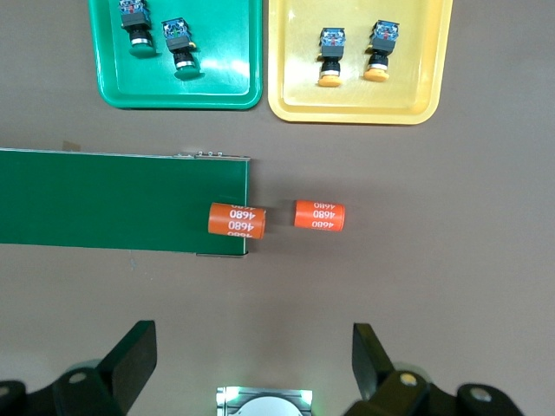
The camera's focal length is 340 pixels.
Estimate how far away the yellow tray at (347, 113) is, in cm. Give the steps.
Real span ≈ 26.8 cm
Opposite edges: (268, 62), (444, 62)
Span in pixels = 444 - 268 = 176 px
Distance = focal length * real span / span in pixels = 340 * 26.8 / 176 = 51.8 cm
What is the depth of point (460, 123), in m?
0.552
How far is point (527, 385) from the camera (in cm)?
69.0
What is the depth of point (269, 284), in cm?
62.8
